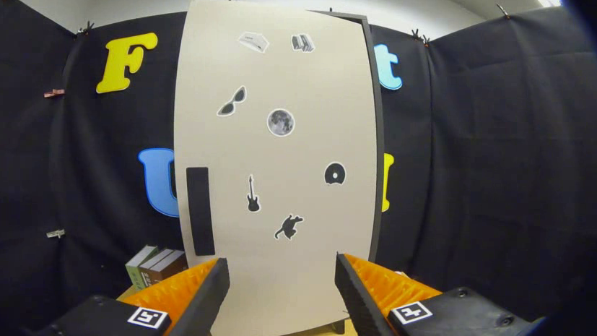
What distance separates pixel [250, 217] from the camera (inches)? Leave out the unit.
10.5
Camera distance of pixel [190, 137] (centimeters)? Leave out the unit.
23.2
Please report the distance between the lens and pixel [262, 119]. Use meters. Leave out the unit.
0.265
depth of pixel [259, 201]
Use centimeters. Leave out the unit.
27.0
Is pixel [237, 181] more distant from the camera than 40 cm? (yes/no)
no
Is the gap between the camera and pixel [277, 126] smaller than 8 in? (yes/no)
no
